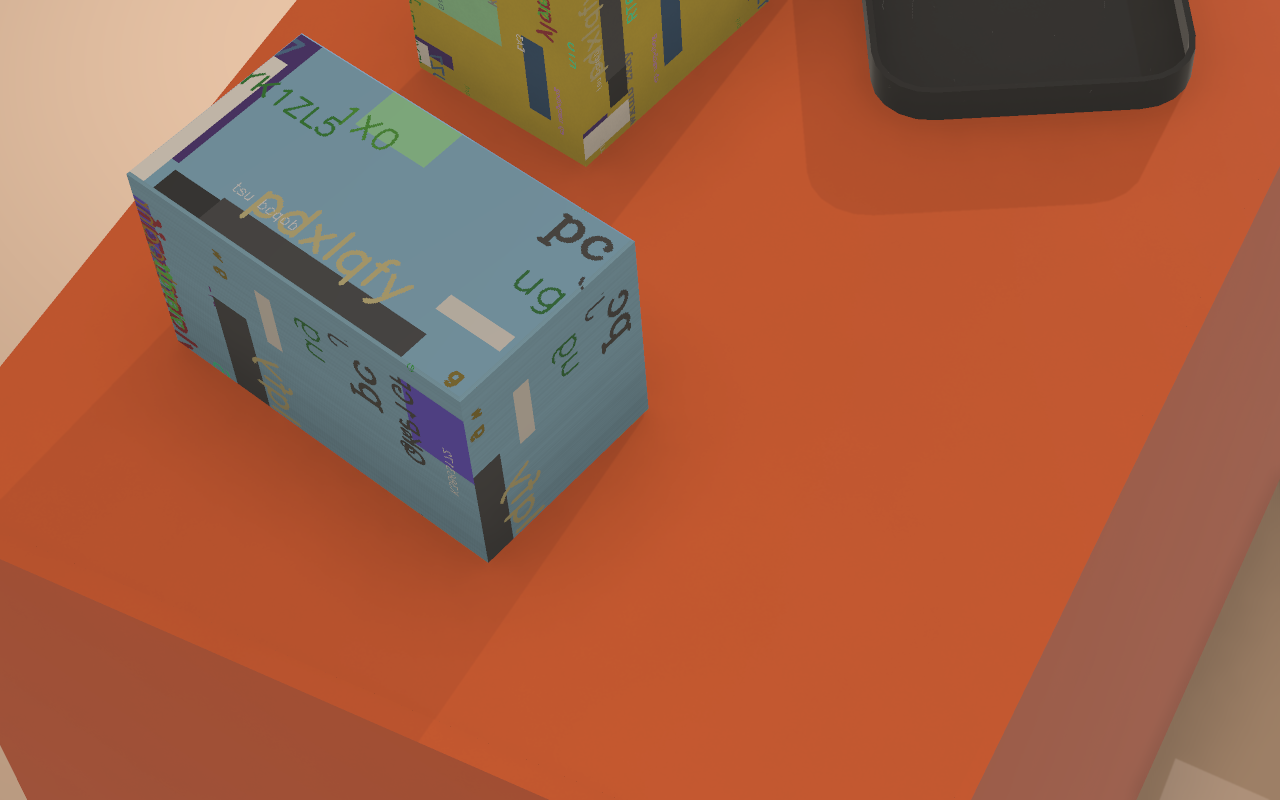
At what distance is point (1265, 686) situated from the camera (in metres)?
1.11

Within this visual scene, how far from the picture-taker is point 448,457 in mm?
698

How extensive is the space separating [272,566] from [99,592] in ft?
0.16

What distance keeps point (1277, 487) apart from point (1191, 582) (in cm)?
20.5

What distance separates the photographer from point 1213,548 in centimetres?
101.6

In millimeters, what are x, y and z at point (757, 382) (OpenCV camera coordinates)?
(34, -5, 762)

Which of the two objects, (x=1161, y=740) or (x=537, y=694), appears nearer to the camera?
(x=537, y=694)

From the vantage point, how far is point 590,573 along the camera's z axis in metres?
0.72

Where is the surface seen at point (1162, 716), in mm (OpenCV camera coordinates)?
(211, 128, 1063)

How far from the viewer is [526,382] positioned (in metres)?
0.69

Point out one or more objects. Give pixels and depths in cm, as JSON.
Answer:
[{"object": "box", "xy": [397, 291], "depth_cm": 69.1}]

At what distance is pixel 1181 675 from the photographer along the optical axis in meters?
1.08

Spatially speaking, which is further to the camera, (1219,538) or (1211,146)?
(1219,538)

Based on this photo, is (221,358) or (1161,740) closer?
(221,358)

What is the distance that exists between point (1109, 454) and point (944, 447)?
4.6 centimetres

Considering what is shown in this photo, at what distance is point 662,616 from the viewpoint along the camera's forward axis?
28.17 inches

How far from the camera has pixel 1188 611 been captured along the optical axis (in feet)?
3.32
